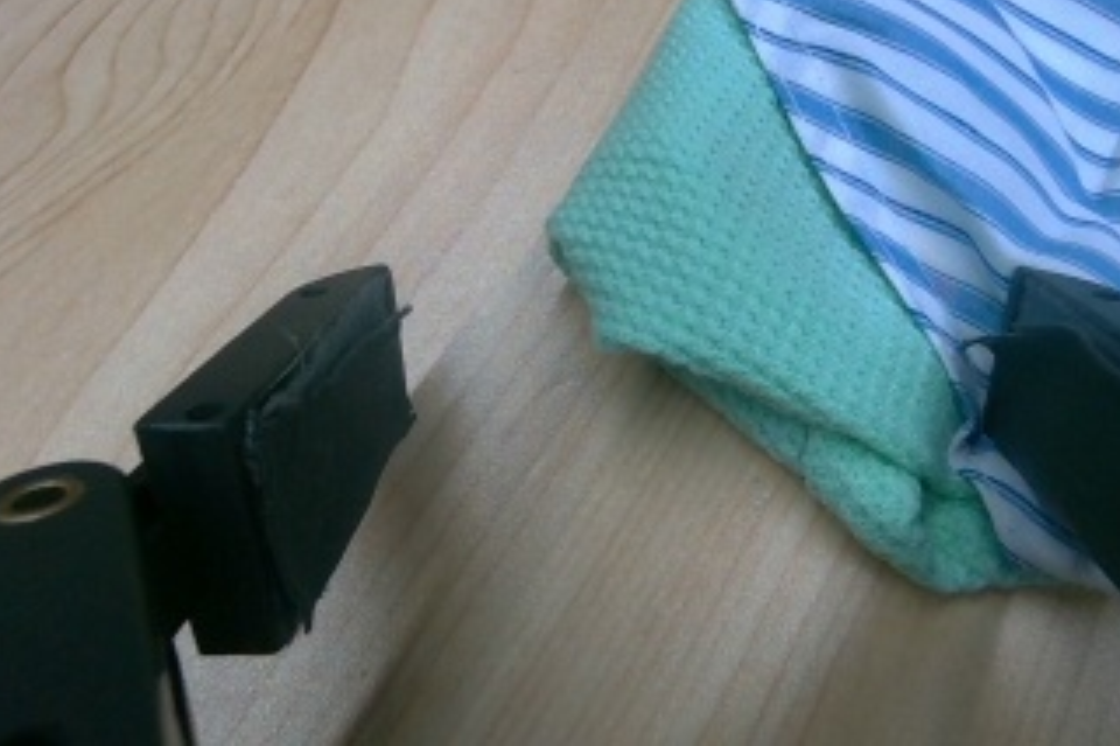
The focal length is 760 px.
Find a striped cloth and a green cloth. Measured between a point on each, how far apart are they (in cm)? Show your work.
Striped cloth: pixel (1076, 78), depth ≈ 10.3 cm
Green cloth: pixel (719, 267), depth ≈ 8.3 cm
Gap in the image plane ≈ 5.8 cm
Depth gap = 10.3 − 8.3 = 2.0 cm
Total distance = √(gap in the image plane² + depth gap²) = √(5.8² + 2.0²) = 6.1 cm
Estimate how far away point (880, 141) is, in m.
0.092
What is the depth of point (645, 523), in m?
0.098
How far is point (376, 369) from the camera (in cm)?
8.4
